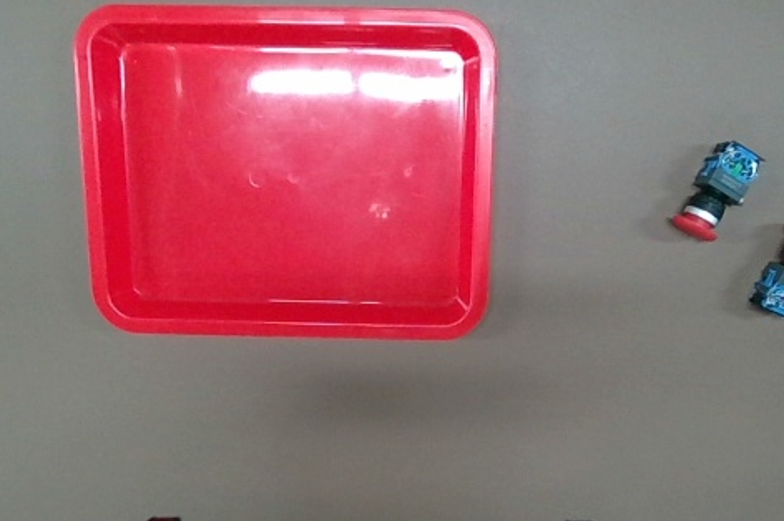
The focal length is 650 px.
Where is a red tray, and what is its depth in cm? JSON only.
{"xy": [286, 160], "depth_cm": 54.4}
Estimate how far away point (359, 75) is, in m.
0.530
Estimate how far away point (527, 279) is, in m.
0.564
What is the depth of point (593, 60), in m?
0.528
